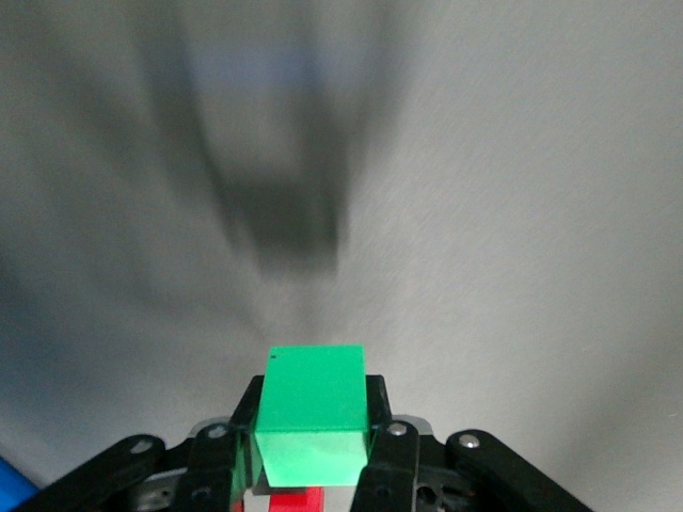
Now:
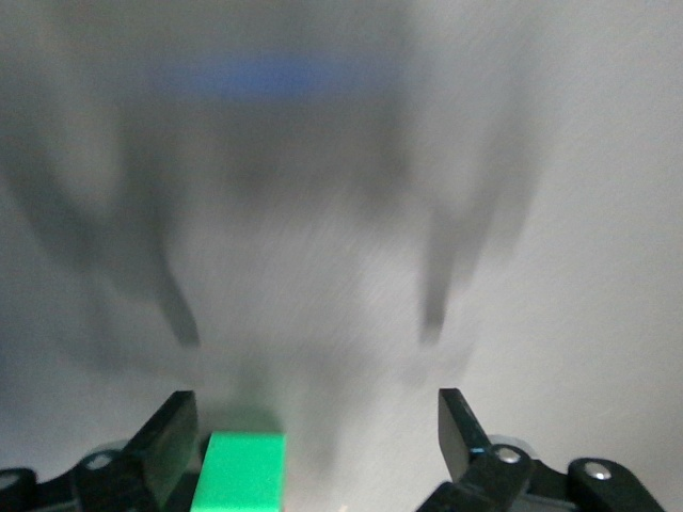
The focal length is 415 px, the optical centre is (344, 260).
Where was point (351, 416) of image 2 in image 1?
[381, 367]
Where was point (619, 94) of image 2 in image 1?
[565, 112]
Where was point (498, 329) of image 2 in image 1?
[491, 290]
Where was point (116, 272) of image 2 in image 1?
[194, 274]
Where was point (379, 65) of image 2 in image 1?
[382, 110]
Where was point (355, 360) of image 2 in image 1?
[381, 323]
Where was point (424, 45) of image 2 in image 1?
[414, 93]
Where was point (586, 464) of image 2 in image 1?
on the gripper
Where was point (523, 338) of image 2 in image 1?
[512, 296]
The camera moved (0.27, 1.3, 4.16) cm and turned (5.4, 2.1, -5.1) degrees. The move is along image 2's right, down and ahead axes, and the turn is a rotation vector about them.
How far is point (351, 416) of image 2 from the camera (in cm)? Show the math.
Same point in image 1: (381, 367)
Lens distortion: small
With the camera's turn undone = (381, 367) rotated by (-5.4, -2.1, 5.1) degrees = (355, 412)
Disparity in x = 355 - 351 = 4 px, too small to triangulate
Depth ≈ 18.4 cm
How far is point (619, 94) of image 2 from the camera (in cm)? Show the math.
Same point in image 1: (565, 112)
Lens distortion: small
With the camera's turn undone = (565, 112) rotated by (-5.4, -2.1, 5.1) degrees = (550, 175)
Disparity in y = 175 - 94 = 81 px
Pixels from centre = 175 - 260 = -85 px
Depth = (focal length × move down - pixels from centre × move ahead) / disparity = (415 × 1.3 - (-85) × 4.16) / 81 = (539.5 - (-353.6)) / 81 = 893.1 / 81 = 11.0 cm
